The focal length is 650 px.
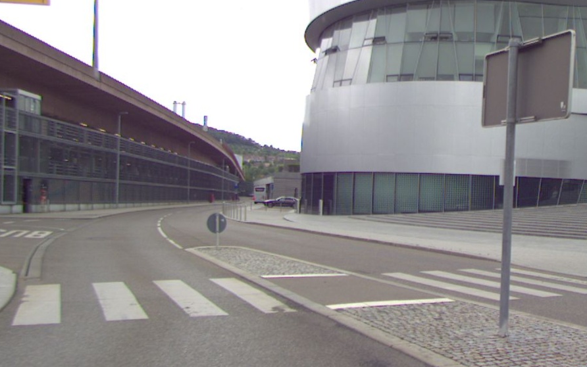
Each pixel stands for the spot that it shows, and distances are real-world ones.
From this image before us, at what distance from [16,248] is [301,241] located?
8.33 meters

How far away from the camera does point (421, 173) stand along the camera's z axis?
183 ft

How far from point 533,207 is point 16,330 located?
160 ft

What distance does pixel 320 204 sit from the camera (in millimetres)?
62197

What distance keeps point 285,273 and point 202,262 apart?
3.16m

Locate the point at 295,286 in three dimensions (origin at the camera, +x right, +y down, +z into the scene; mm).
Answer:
(68, 1734, 11553)

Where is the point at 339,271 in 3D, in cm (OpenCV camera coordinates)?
(97, 178, 1358)

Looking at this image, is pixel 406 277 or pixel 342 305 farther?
pixel 406 277

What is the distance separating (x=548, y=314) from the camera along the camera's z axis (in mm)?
8697

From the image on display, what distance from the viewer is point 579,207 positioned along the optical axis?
47.5 m

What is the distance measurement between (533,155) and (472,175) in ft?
18.2

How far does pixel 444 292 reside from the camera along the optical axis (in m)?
10.7

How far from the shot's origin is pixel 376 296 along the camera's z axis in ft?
33.4

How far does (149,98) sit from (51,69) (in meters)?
22.5

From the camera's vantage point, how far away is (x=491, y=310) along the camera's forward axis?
8812 mm

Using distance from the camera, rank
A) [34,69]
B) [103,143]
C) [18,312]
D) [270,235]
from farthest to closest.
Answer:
[103,143] > [34,69] > [270,235] > [18,312]

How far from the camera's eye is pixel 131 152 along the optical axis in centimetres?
6725

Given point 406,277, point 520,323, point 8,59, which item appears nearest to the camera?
point 520,323

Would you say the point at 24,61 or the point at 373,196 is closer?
the point at 24,61

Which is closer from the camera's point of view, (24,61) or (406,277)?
(406,277)

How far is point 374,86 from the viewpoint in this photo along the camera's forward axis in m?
58.2

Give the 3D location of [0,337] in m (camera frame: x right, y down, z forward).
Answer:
(-2.96, 1.55, 7.32)

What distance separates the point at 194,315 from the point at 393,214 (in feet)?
153
